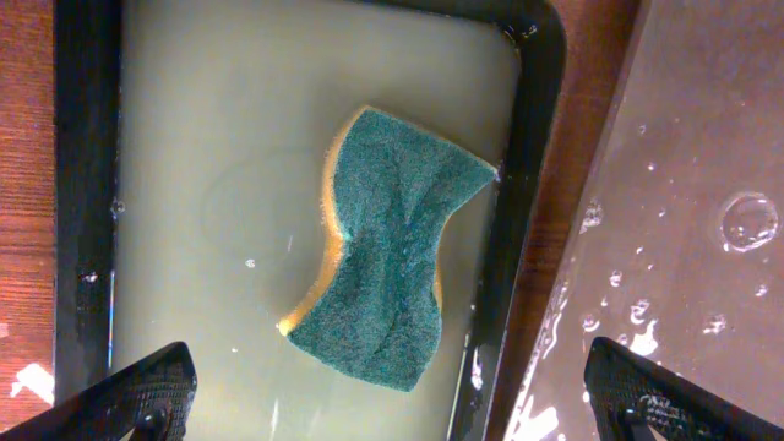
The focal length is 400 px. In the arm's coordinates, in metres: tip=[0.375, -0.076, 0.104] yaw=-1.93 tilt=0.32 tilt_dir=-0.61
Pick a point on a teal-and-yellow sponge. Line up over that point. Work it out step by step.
Teal-and-yellow sponge: pixel (392, 245)
Going straight down, the gripper lands at: (376, 269)
Offset right in the image ≈ 0.007 m
Offset up in the image ≈ 0.010 m
Image right, in the arm's axes = (cos(yaw), sin(yaw)) = (cos(-1.93), sin(-1.93)) = (-0.352, -0.936)
Image up, in the arm's axes = (-sin(yaw), cos(yaw)) = (0.936, -0.352)
Move = offset right * image right + offset up * image up = 0.007 * (-0.352, -0.936) + 0.010 * (0.936, -0.352) = (0.007, -0.010) m
Target = tip + move = (0.375, -0.076) + (0.007, -0.010) = (0.382, -0.086) m
Distance to move = sqrt(0.007^2 + (-0.010)^2) = 0.012 m
Lined up to begin with (within 0.02 m)? 0.012 < 0.02, so yes
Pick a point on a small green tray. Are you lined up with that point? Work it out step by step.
Small green tray: pixel (74, 184)
Going straight down, the gripper lands at: (376, 269)
Offset right in the image ≈ -0.121 m
Offset up in the image ≈ 0.037 m
Image right, in the arm's axes = (cos(yaw), sin(yaw)) = (cos(-1.93), sin(-1.93)) = (-0.352, -0.936)
Image up, in the arm's axes = (-sin(yaw), cos(yaw)) = (0.936, -0.352)
Move = offset right * image right + offset up * image up = -0.121 * (-0.352, -0.936) + 0.037 * (0.936, -0.352) = (0.077, 0.100) m
Target = tip + move = (0.375, -0.076) + (0.077, 0.100) = (0.452, 0.024) m
Distance to move = sqrt(0.077^2 + 0.100^2) = 0.126 m
Lined up (within 0.02 m)? 0.126 >= 0.02, so no
